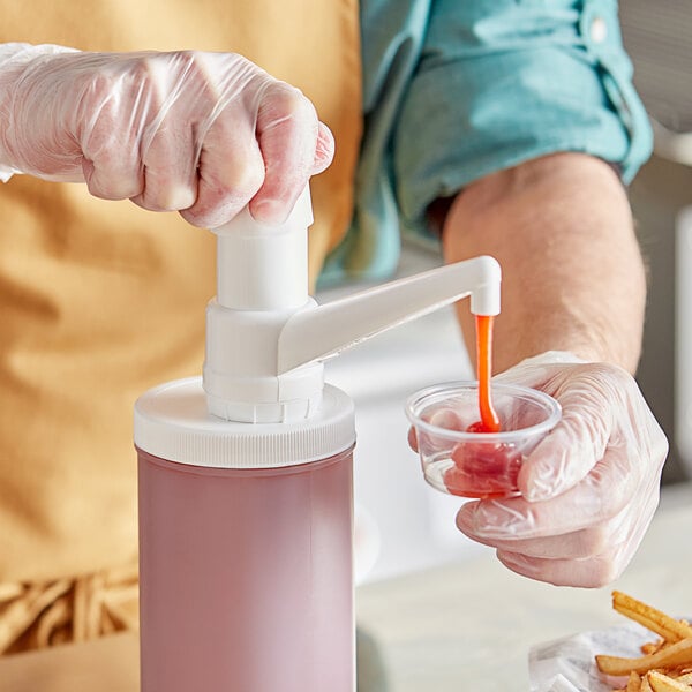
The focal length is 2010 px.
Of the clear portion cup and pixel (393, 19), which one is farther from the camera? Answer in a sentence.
Comparing the clear portion cup and pixel (393, 19), the more distant object is pixel (393, 19).

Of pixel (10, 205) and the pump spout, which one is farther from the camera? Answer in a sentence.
Comparing pixel (10, 205) and the pump spout, the more distant object is pixel (10, 205).

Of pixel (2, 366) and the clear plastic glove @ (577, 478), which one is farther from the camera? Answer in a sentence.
Comparing pixel (2, 366) and the clear plastic glove @ (577, 478), the more distant object is pixel (2, 366).

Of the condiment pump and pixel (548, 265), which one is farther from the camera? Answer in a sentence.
Comparing the condiment pump and pixel (548, 265), the more distant object is pixel (548, 265).

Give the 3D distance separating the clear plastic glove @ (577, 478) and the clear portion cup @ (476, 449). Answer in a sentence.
Between the clear plastic glove @ (577, 478) and the clear portion cup @ (476, 449), the distance is 5.7 centimeters.

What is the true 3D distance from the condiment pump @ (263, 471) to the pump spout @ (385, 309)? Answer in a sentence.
Between the condiment pump @ (263, 471) and the pump spout @ (385, 309), the distance is 9.3 centimeters.

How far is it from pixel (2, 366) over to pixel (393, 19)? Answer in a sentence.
The 3D distance between pixel (2, 366) and pixel (393, 19) comes to 33.7 centimeters.

